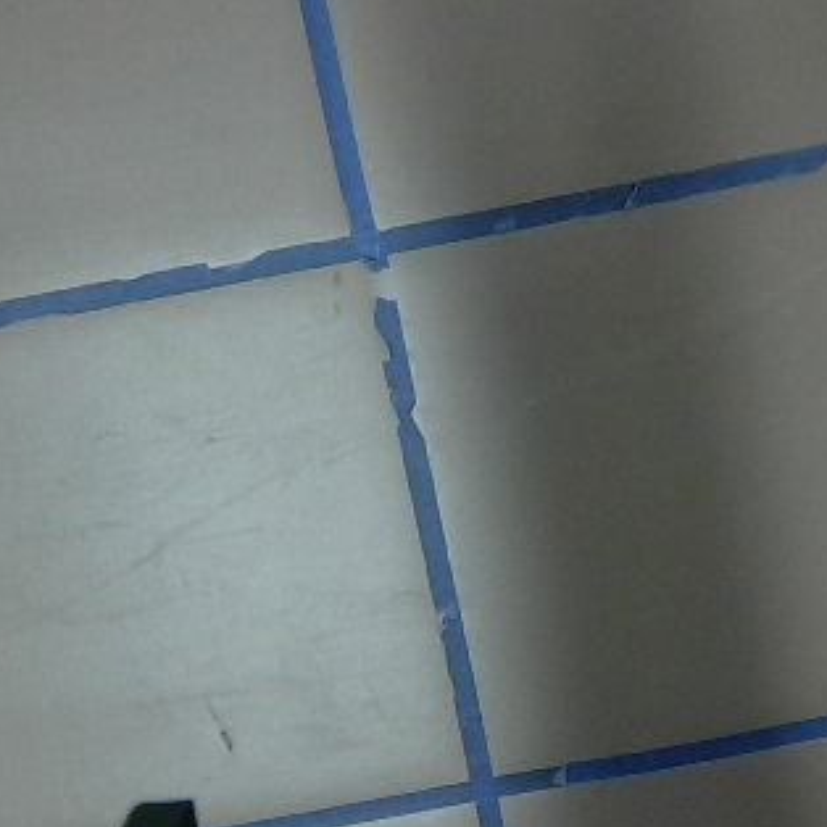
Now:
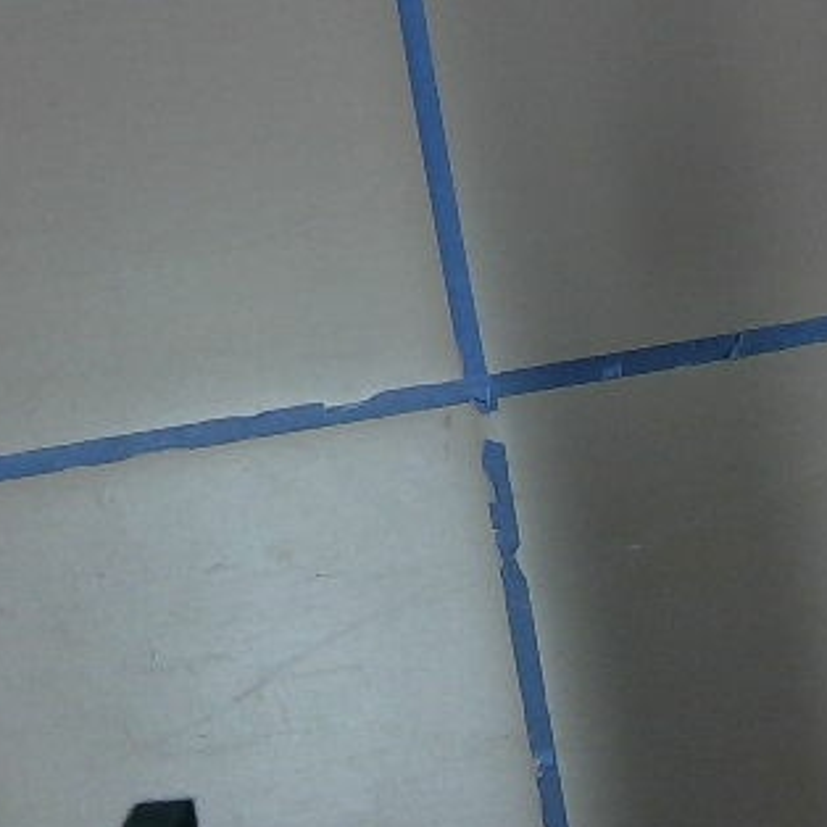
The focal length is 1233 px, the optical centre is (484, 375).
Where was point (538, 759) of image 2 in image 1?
[442, 613]
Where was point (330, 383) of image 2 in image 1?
[213, 243]
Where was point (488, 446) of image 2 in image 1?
[380, 304]
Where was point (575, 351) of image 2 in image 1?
[467, 204]
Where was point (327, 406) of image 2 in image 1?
[211, 267]
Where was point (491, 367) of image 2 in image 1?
[379, 223]
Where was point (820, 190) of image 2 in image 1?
[716, 30]
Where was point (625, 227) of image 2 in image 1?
[515, 73]
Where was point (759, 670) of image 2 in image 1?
[658, 520]
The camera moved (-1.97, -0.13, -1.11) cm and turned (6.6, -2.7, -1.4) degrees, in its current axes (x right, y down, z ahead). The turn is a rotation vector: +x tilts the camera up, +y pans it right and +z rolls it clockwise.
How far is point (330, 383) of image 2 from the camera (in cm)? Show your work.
In image 1: (213, 243)
Lens distortion: small
Corrected for the turn = (213, 243) rotated by (-6.6, 2.7, 1.4) degrees = (276, 380)
Shift in x = 276 - 330 = -54 px
Pixels from centre = 276 - 484 = -208 px
Depth = (focal length * move right - pixels from centre * move ahead) / shift = (1233 * (-1.97) - (-208) * (-1.11)) / (-54) = (-2429.01 - 230.88) / (-54) = -2659.89 / (-54) = 49.3 cm
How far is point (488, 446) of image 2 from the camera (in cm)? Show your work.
In image 1: (380, 304)
Lens distortion: small
Corrected for the turn = (380, 304) rotated by (-6.6, 2.7, 1.4) degrees = (438, 444)
Shift in x = 438 - 488 = -50 px
Pixels from centre = 438 - 484 = -46 px
Depth = (focal length * move right - pixels from centre * move ahead) / shift = (1233 * (-1.97) - (-46) * (-1.11)) / (-50) = (-2429.01 - 51.06) / (-50) = -2480.07 / (-50) = 49.6 cm
